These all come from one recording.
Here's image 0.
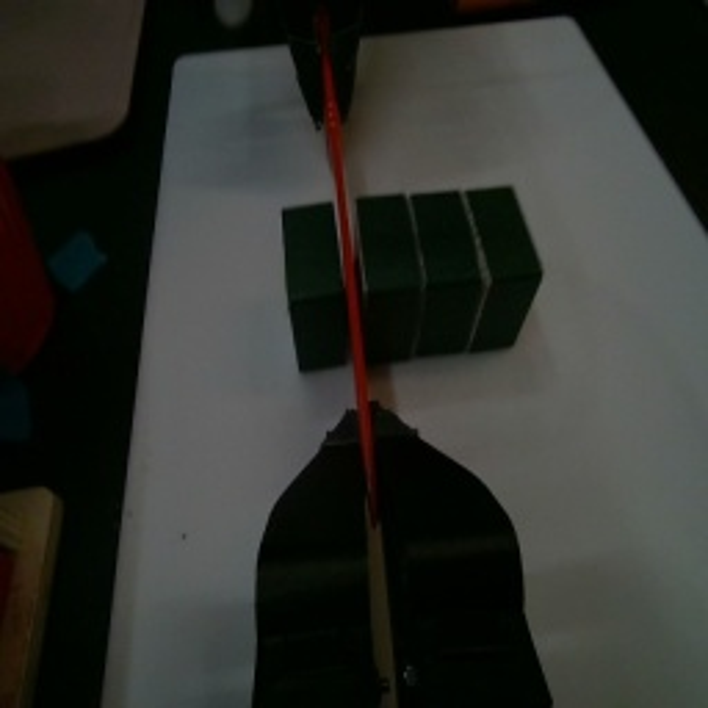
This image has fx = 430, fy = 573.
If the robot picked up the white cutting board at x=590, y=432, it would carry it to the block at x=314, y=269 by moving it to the left in the frame.
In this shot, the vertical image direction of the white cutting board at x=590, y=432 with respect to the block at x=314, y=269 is down.
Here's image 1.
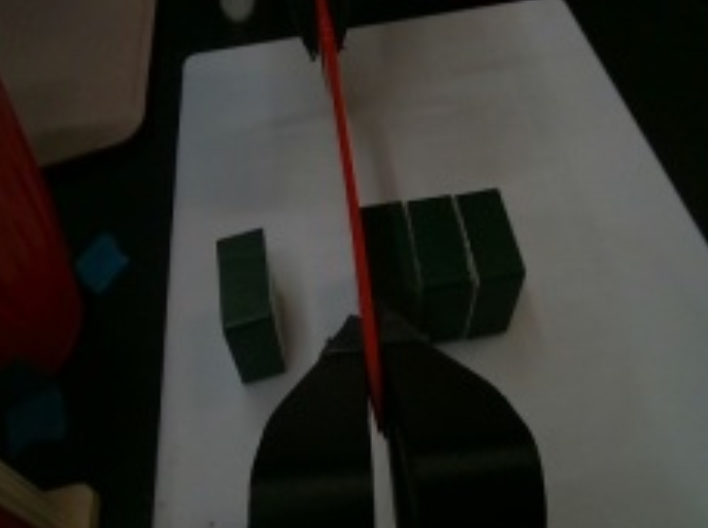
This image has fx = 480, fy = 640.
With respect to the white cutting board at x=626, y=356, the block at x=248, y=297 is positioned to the left in the frame.
